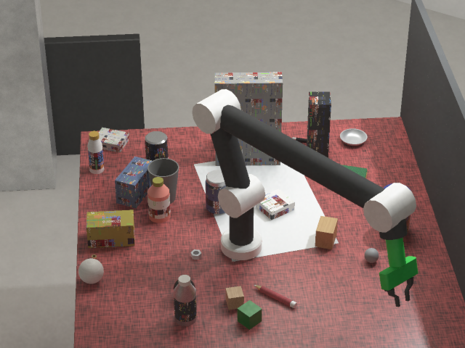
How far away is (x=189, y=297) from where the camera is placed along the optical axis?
9.928ft

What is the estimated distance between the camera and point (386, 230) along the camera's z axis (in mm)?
2846

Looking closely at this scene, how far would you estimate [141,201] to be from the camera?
137.32 inches

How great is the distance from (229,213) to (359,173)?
1.726 ft

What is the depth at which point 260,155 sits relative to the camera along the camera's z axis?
3607 mm

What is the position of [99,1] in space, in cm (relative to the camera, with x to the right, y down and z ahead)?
(-68.6, -88.7, 622.4)

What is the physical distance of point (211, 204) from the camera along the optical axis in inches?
134.67

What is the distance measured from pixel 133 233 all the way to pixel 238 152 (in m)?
0.394

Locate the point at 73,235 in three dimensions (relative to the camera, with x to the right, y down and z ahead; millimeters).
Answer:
(-619, 240, 4724)

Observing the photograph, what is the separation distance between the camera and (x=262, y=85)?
3459 mm

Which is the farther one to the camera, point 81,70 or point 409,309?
point 81,70

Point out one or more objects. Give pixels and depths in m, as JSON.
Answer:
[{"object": "box", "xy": [276, 204], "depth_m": 3.429}, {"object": "block", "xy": [249, 315], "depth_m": 3.050}]

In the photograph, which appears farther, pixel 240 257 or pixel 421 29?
pixel 421 29

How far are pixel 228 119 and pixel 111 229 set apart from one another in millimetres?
483

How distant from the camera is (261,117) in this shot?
3.525m

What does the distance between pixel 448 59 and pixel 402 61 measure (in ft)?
0.721

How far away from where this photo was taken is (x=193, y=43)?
589.2 centimetres

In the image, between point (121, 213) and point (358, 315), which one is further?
point (121, 213)
